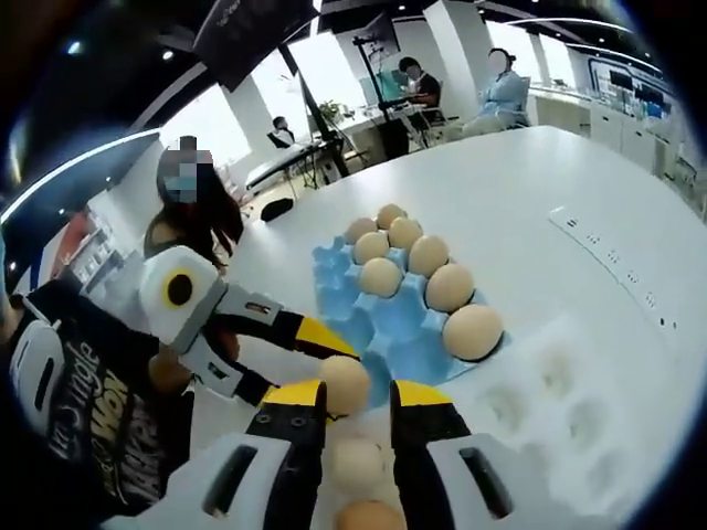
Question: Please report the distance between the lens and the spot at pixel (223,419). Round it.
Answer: approx. 20cm

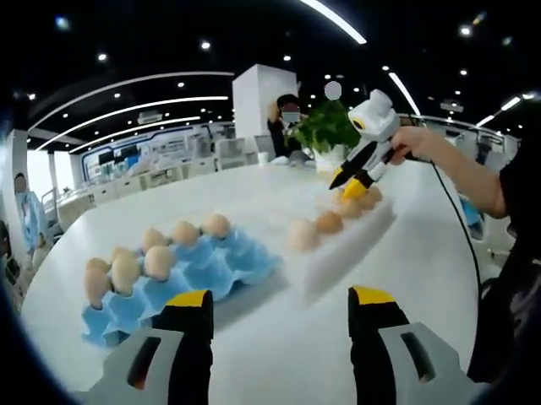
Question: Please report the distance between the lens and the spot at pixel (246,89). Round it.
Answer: approx. 313cm

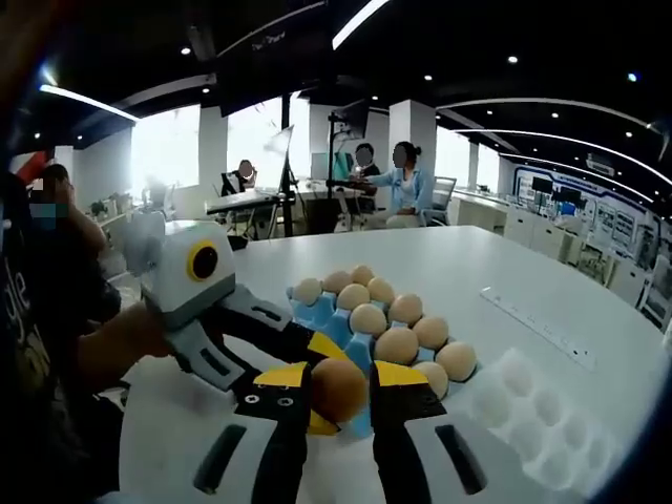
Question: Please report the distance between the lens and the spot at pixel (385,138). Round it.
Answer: approx. 449cm

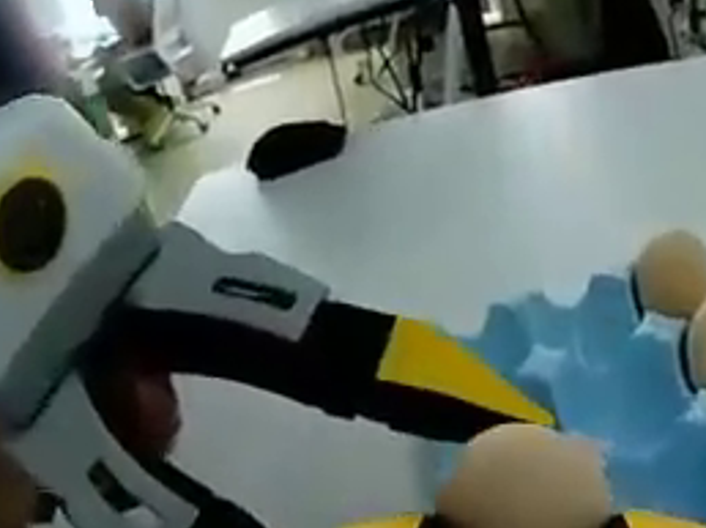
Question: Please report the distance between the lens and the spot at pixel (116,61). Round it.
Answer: approx. 341cm

